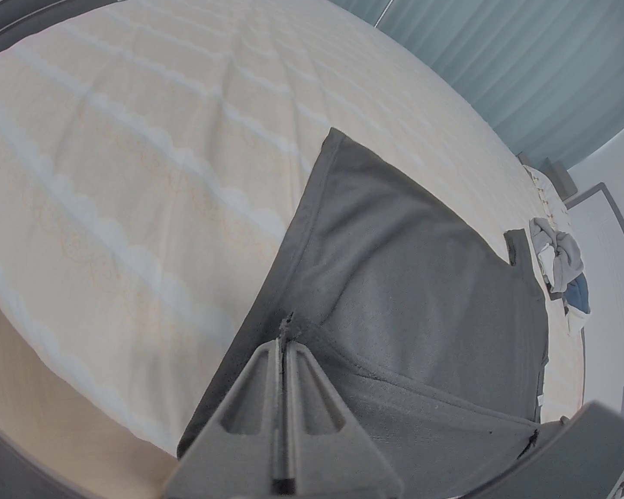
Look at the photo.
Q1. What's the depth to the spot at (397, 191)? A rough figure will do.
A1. Approximately 9 in

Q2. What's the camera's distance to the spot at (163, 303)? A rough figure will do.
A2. Approximately 4 in

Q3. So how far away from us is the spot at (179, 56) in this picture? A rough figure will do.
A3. Approximately 7 in

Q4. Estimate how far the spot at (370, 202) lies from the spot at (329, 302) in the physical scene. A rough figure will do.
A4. Approximately 4 in

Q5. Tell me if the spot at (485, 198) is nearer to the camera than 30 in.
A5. Yes

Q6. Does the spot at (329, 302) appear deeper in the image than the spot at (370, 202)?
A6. No

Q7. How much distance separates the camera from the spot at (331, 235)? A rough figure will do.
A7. Approximately 7 in

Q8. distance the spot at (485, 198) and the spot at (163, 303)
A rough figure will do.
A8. Approximately 21 in

